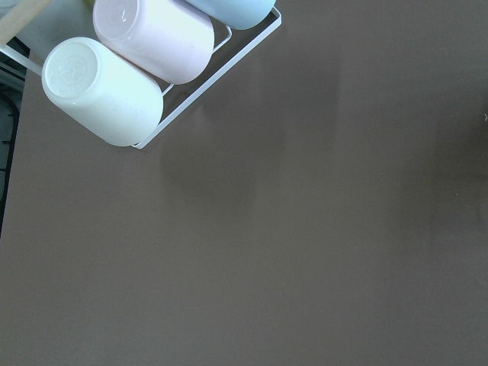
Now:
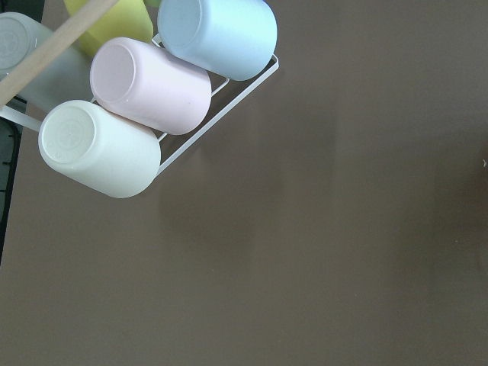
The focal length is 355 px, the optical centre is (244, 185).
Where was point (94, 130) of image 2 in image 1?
[96, 65]
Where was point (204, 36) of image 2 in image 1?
out of view
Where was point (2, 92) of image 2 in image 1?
[4, 29]
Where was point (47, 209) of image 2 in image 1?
[49, 166]
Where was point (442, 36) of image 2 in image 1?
out of view
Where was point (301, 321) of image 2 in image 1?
[301, 274]
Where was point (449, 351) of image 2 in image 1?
[447, 302]
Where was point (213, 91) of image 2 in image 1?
[214, 47]
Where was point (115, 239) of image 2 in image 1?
[117, 196]
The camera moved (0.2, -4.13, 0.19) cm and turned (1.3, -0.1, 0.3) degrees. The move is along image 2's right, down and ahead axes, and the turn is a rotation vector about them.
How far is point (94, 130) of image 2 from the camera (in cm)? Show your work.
Match in image 1: (96, 65)
Lens distortion: small
With the camera's turn undone = (96, 65) rotated by (-1.3, 0.1, -0.3) degrees = (97, 75)
Disparity in y = 75 - 130 = -55 px
Pixels from centre = 75 - 185 = -110 px
Depth = (focal length * move down - pixels from centre * move ahead) / disparity = (355 * (-4.13) - (-110) * 0.19) / (-55) = (-1466.15 - (-20.9)) / (-55) = -1445.25 / (-55) = 26.3 cm
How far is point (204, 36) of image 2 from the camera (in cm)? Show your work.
Match in image 1: out of view, so can't triangulate
Depth: about 26.7 cm
